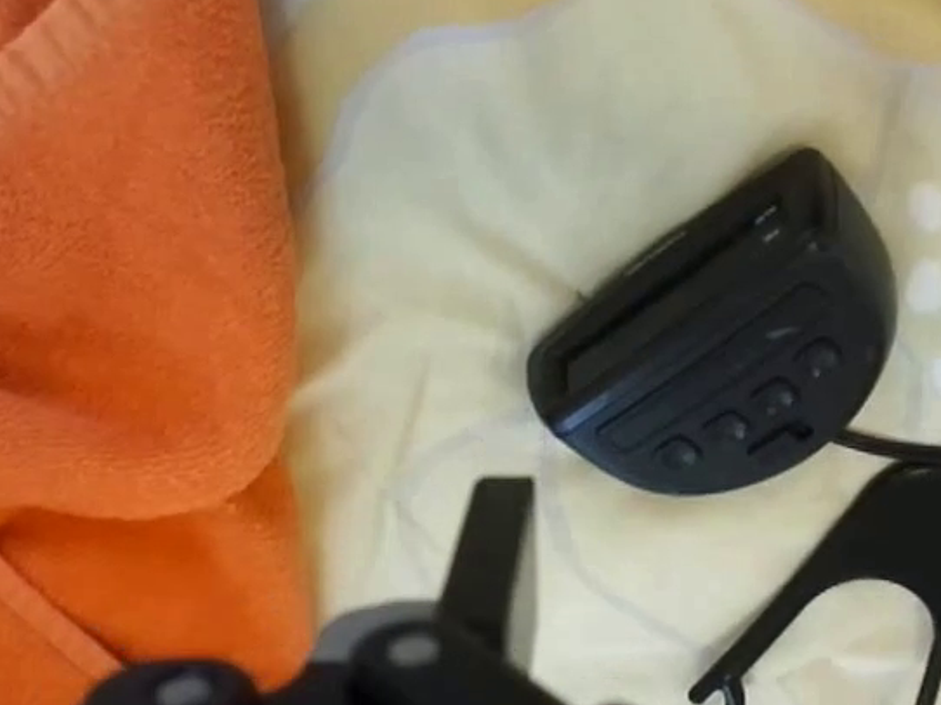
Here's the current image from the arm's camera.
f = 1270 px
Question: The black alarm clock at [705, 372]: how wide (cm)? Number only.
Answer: 9.5

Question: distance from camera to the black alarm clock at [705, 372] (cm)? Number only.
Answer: 32.4

